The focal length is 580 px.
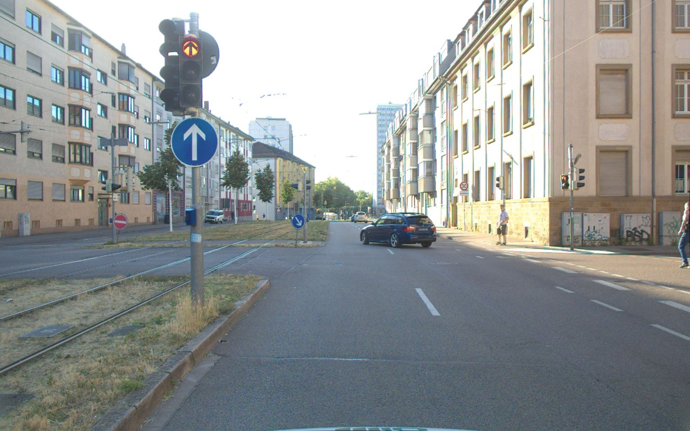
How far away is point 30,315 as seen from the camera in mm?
8188

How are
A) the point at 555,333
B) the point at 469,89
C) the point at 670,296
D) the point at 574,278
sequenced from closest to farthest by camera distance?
the point at 555,333, the point at 670,296, the point at 574,278, the point at 469,89

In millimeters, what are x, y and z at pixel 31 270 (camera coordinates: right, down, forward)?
(-7886, 1390, 14359)

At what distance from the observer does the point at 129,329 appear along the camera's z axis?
23.1 ft

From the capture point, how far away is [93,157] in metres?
48.9

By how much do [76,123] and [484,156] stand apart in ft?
102

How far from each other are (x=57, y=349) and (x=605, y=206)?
2380 cm

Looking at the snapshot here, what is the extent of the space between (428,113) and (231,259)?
3915cm

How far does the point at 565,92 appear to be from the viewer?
25.2 m

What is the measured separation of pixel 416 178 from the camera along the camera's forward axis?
63.4 meters

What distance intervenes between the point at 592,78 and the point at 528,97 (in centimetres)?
381

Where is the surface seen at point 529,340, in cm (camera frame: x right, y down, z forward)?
(217, 149, 707)

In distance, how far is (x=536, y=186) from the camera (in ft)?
87.8

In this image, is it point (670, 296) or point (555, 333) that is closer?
point (555, 333)

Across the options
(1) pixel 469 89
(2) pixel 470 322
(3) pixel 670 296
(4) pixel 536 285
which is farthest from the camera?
(1) pixel 469 89

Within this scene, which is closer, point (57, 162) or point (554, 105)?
point (554, 105)

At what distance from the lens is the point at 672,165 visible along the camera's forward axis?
995 inches

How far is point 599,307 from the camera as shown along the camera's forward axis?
9.47 m

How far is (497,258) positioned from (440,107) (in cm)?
3275

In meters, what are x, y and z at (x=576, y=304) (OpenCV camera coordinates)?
(3.79, 1.48, 9.73)

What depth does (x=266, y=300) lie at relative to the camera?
9658mm

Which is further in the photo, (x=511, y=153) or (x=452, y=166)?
(x=452, y=166)

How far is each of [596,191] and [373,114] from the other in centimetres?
2039
